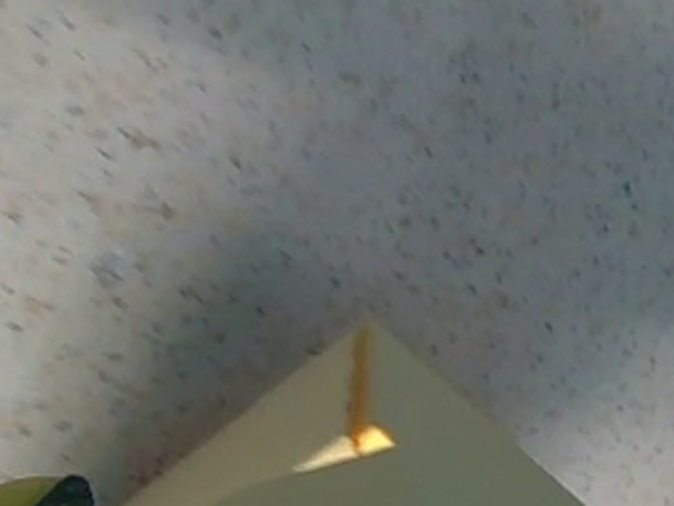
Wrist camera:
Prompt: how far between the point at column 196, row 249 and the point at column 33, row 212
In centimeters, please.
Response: 4.1

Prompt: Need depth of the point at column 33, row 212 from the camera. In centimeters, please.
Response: 22.9

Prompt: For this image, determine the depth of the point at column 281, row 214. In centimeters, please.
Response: 25.7

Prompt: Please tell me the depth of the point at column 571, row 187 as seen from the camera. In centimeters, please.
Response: 29.9

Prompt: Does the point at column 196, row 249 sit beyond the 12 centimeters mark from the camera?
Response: yes

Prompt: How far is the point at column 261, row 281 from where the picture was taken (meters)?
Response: 0.261

